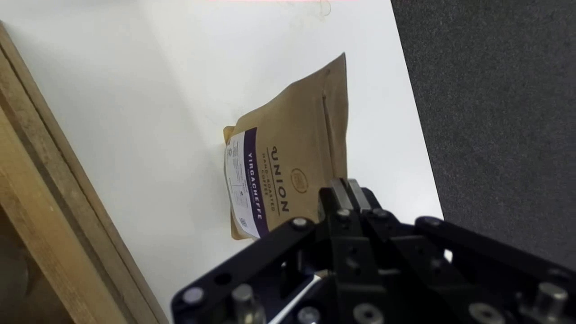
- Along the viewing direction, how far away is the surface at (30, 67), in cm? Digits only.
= 28.8
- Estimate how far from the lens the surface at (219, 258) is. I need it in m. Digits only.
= 0.356
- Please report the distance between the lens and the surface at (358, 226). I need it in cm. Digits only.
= 11.4
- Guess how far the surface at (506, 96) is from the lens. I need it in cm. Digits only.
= 151.7
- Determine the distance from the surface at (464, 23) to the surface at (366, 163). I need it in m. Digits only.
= 1.380
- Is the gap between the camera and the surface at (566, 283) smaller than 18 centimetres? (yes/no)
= Yes.
